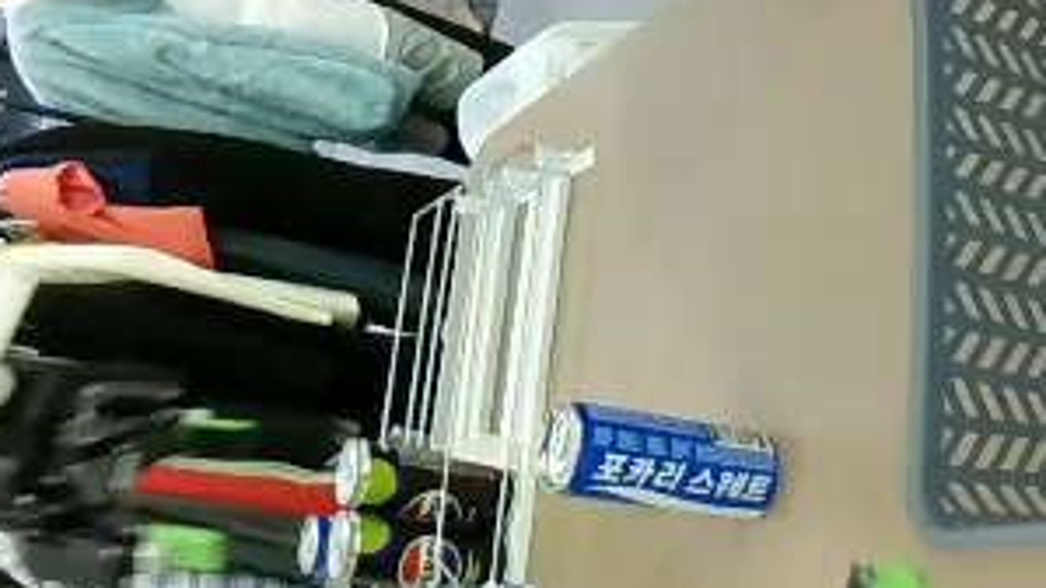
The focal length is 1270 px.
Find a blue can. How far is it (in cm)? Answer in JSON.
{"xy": [666, 460], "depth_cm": 71.3}
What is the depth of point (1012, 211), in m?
0.476
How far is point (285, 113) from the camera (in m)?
1.735
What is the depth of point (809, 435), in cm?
70.5
